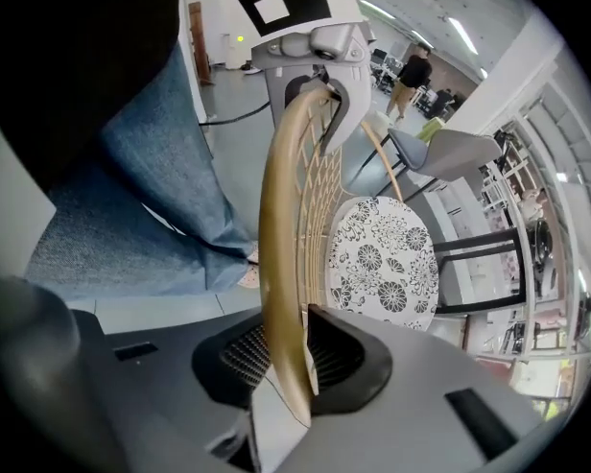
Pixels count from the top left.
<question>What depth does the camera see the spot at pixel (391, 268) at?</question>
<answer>36.5 cm</answer>
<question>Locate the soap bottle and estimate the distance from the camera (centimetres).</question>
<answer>There isn't a soap bottle in this view.</answer>
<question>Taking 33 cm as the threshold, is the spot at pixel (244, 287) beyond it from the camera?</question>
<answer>yep</answer>
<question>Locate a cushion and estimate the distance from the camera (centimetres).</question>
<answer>(383, 256), 37.2 cm</answer>
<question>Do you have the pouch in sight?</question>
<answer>nope</answer>
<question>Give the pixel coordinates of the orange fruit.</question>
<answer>I can't see the orange fruit here.</answer>
